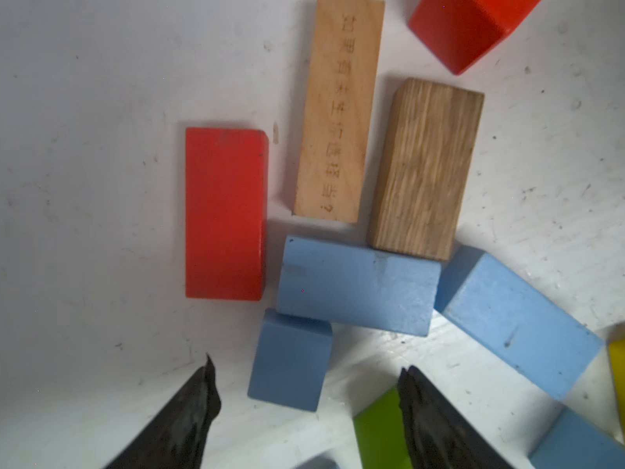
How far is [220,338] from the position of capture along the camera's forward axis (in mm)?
119

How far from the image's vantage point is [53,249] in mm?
113

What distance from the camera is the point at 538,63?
0.351 ft

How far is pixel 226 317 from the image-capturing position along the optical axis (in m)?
0.118

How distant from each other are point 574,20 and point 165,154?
0.567 ft

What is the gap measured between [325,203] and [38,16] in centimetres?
13.8

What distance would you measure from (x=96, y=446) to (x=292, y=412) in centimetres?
9.4

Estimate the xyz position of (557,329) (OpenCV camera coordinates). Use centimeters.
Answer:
(9.5, 3.5, 10.6)

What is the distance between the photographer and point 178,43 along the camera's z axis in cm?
10.4

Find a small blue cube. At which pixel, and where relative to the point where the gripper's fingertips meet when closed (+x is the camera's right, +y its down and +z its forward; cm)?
[288,356], offset (-0.7, -0.3, 0.9)

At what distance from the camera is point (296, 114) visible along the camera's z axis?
10.8 centimetres

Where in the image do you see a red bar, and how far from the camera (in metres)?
(224, 212), 0.098 metres

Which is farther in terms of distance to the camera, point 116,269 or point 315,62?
point 116,269

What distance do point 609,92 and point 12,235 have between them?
0.258 metres

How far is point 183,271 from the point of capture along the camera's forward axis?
0.115 m

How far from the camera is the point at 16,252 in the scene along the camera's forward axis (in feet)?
0.369

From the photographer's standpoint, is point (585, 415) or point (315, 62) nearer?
point (315, 62)

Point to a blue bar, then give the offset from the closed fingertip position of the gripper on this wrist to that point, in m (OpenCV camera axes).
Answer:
(358, 284), offset (0.020, -0.031, 0.007)

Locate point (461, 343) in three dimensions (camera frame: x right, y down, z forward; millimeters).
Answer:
(67, 46, 122)
